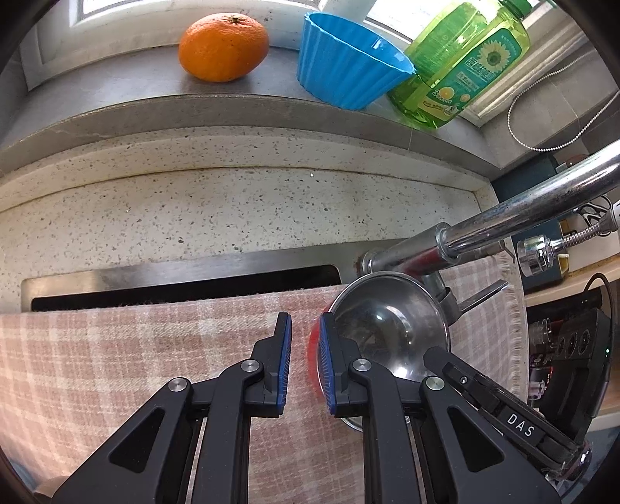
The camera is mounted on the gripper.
Find which of the point at (x=232, y=367) and the point at (x=188, y=285) lies farther from the camera.
the point at (x=188, y=285)
Which is at less depth: the point at (x=454, y=283) or the point at (x=493, y=202)?
the point at (x=454, y=283)
From where the camera is, is the point at (x=314, y=151) the more distant one compared to the point at (x=192, y=289)?
yep
Need depth of the point at (x=324, y=190) from the camera. Report lengths in millimeters. A rough figure will do.
about 261 millimeters
